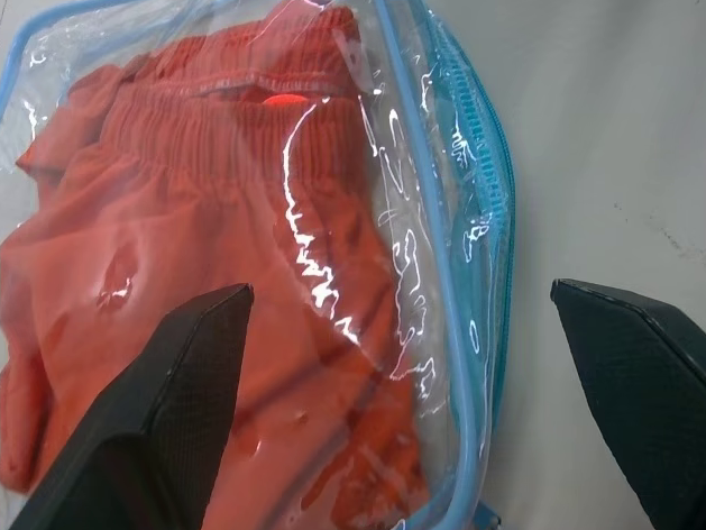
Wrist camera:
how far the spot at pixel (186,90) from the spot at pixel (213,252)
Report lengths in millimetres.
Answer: 70mm or so.
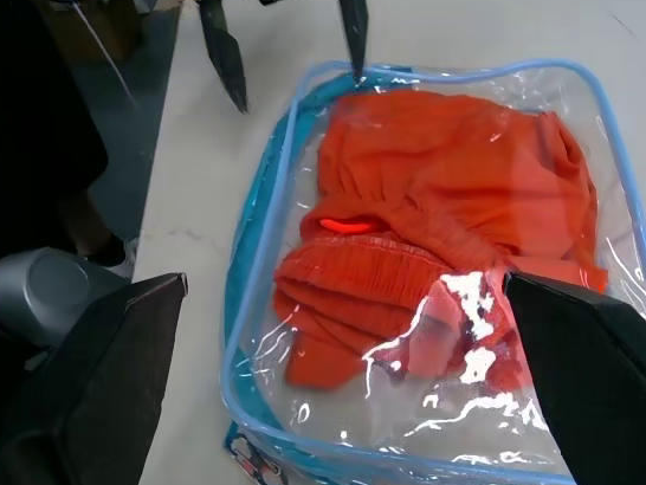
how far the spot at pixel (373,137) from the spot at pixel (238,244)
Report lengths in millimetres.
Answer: 104mm or so.
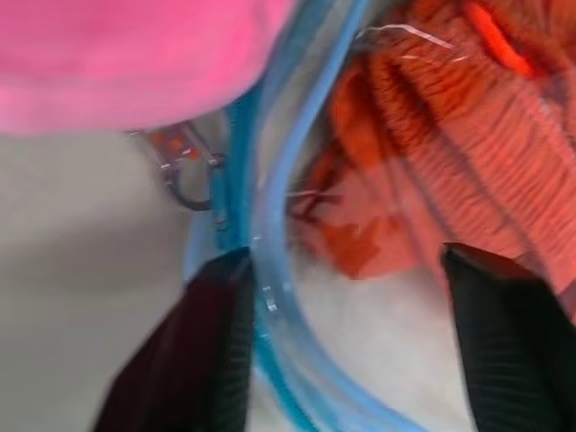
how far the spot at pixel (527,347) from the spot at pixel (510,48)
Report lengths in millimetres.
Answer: 111mm or so.
